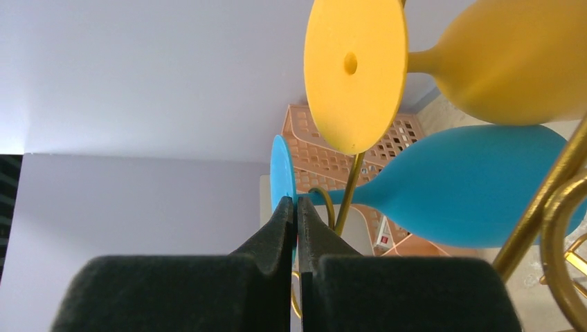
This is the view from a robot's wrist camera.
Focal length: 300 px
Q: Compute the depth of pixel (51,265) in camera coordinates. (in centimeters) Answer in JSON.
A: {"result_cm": 73.1}
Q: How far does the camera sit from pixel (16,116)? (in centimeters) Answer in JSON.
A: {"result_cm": 60.7}
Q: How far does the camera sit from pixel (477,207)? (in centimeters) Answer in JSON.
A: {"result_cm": 16.1}
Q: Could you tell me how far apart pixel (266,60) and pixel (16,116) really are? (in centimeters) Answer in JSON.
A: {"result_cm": 54.3}
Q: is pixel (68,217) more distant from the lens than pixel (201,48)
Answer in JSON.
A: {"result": true}
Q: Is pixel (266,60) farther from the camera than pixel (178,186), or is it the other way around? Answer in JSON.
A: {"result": "pixel (178,186)"}
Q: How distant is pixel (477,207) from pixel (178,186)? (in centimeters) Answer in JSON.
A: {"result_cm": 82.9}
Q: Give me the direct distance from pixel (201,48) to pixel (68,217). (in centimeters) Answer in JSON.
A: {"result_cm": 63.3}
